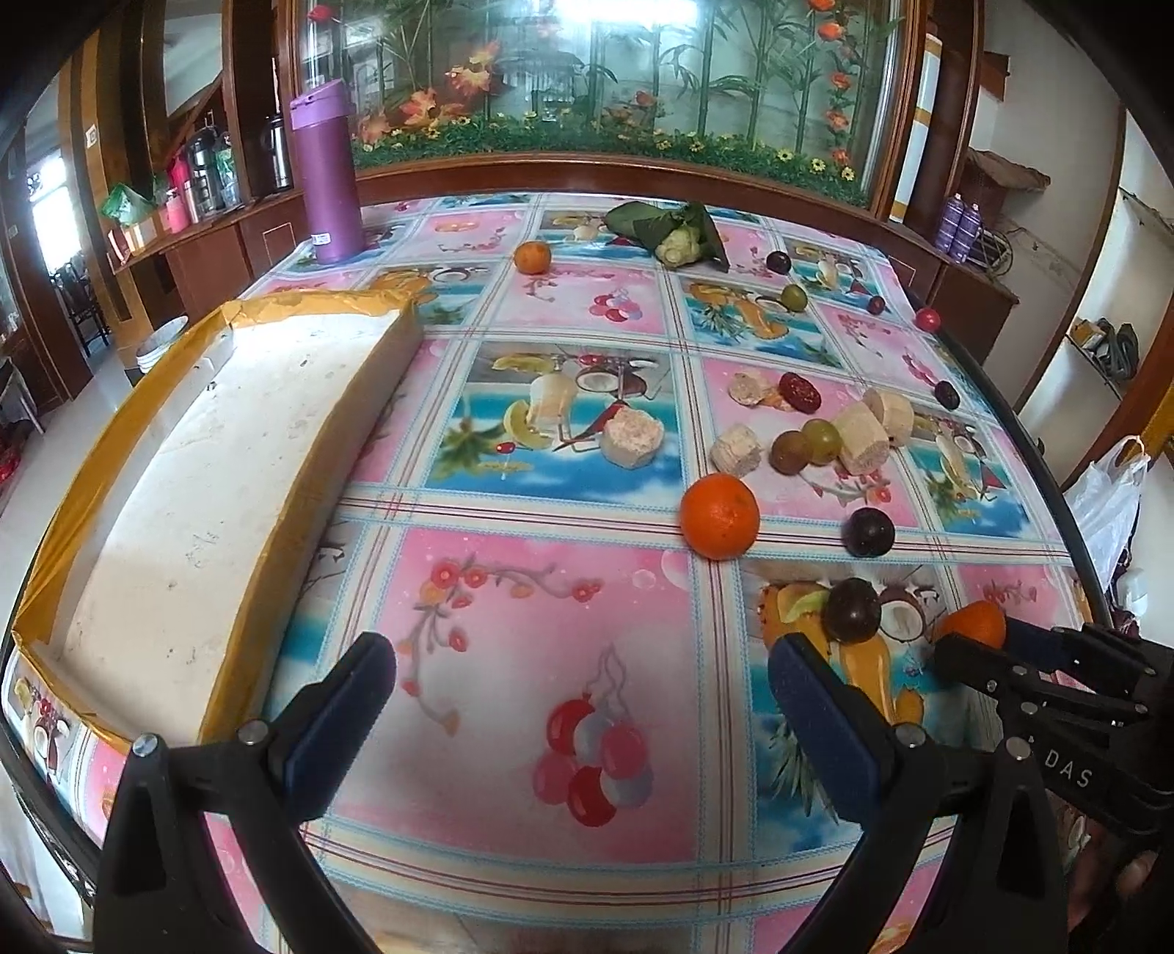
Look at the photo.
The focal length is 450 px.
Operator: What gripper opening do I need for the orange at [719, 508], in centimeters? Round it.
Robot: Approx. 3 cm.
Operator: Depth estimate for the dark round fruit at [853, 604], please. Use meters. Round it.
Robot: Approx. 0.15 m.
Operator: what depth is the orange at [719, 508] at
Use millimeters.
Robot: Approx. 169 mm.
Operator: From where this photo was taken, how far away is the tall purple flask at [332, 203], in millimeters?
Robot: Approx. 348 mm.
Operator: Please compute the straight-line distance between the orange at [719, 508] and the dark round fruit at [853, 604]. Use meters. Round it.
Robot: Approx. 0.07 m.
